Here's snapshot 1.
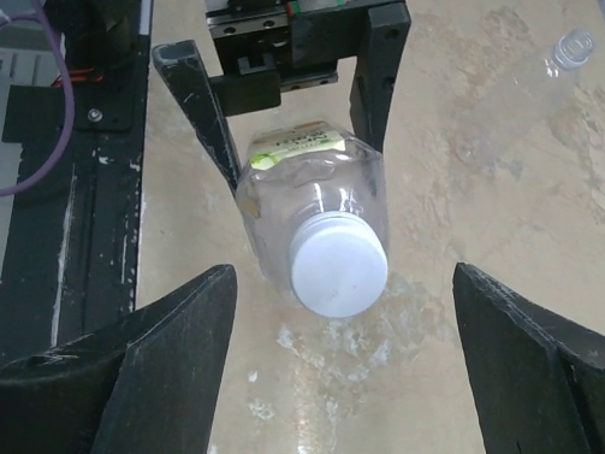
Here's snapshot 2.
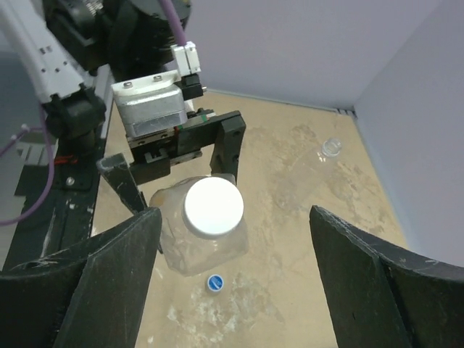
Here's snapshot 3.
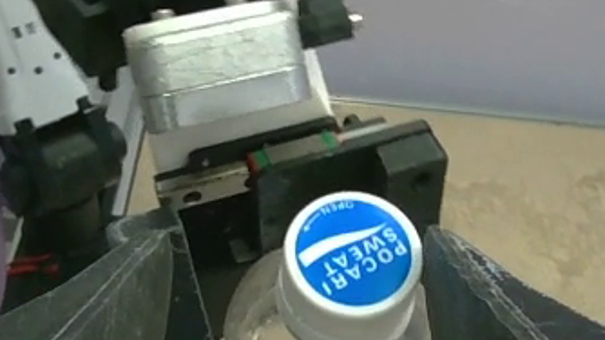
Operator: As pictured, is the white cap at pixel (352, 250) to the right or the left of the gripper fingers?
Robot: right
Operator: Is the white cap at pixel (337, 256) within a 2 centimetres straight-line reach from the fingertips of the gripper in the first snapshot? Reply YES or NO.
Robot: NO
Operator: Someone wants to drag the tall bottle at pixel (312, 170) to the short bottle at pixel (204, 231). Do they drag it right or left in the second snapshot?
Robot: left
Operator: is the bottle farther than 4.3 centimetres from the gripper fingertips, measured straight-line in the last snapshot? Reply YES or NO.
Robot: NO
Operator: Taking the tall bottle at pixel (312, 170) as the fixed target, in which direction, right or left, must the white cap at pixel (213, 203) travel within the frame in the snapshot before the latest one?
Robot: right
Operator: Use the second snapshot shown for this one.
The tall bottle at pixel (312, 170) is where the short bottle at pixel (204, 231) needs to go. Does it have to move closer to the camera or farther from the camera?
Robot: farther
